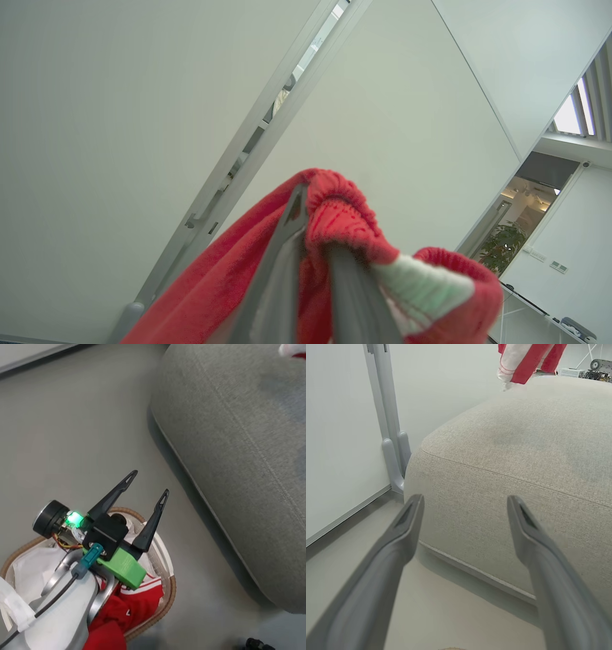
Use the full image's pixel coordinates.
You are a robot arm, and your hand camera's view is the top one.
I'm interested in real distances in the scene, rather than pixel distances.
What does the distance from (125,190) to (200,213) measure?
15.4 centimetres

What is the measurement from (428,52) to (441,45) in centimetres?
4.0

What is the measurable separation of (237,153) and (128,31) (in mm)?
283

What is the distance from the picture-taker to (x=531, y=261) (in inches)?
99.42

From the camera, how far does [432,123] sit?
27.32 inches

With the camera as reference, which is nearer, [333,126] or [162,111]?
[162,111]

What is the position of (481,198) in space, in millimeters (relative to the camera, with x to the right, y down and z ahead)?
(704, 109, 923)

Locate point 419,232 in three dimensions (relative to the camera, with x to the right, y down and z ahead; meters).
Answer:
(0.422, 0.228, 0.867)

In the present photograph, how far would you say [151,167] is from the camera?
46.4cm

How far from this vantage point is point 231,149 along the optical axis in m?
0.52

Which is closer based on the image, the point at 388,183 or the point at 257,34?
the point at 257,34

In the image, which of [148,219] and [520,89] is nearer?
[148,219]

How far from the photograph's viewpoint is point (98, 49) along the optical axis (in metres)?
0.37

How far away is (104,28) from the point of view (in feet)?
1.18

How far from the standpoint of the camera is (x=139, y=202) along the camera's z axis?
47.8 cm

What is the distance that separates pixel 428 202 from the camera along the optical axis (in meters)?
0.82

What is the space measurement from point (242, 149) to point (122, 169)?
0.23 metres
